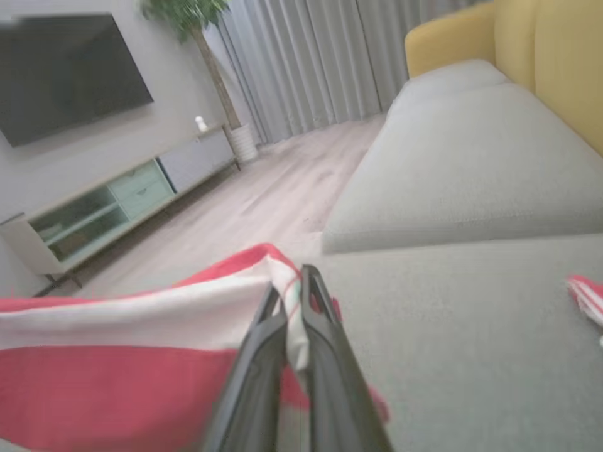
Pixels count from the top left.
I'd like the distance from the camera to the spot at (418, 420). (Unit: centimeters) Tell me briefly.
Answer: The distance from the camera to the spot at (418, 420) is 24 cm.
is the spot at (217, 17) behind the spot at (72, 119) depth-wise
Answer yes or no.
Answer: yes
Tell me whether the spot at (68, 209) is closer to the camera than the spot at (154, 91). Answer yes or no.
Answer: yes
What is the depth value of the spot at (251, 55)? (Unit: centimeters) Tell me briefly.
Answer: The estimated depth of the spot at (251, 55) from the camera is 381 cm.
